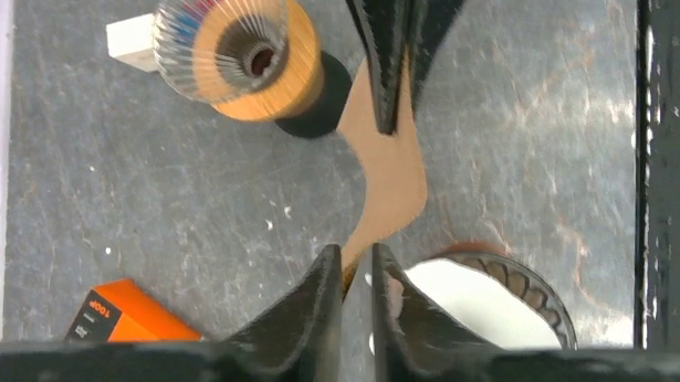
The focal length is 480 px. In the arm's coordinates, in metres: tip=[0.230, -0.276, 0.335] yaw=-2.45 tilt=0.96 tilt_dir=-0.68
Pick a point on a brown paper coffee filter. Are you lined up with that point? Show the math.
Brown paper coffee filter: pixel (387, 154)
Going straight down, the gripper lands at: (447, 228)
Gap right in the picture ≈ 0.006 m, after correcting for the viewing angle (in raw pixels, the point is left of the landing spot)
Gap up in the picture ≈ 0.034 m
Picture right, in the arm's axes = (cos(yaw), sin(yaw)) = (cos(-2.45), sin(-2.45)) = (-0.770, -0.638)
Picture up, in the arm's axes = (-sin(yaw), cos(yaw)) = (0.638, -0.770)
Move = gap right × picture right + gap up × picture up = 0.006 × (-0.770, -0.638) + 0.034 × (0.638, -0.770) = (0.017, -0.030) m
Target = tip + move = (0.230, -0.276) + (0.017, -0.030) = (0.247, -0.306) m
Length of the move = √(0.017² + (-0.030)²) = 0.034 m
Lined up (within 0.02 m)? 0.034 ≥ 0.02, so no
